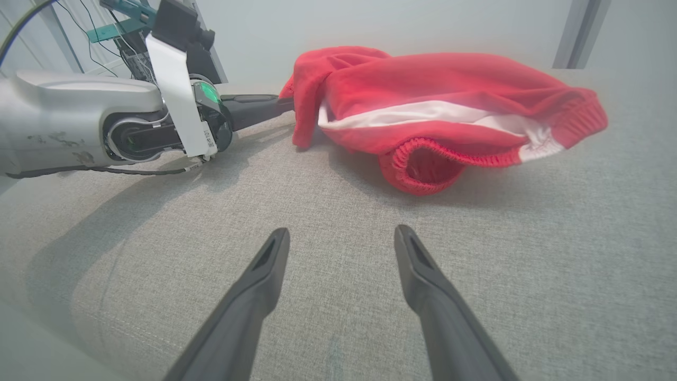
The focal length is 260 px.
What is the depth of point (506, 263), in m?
0.151
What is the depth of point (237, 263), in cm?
18.8
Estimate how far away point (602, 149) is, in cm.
19.7
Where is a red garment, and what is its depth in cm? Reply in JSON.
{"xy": [442, 111], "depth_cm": 15.3}
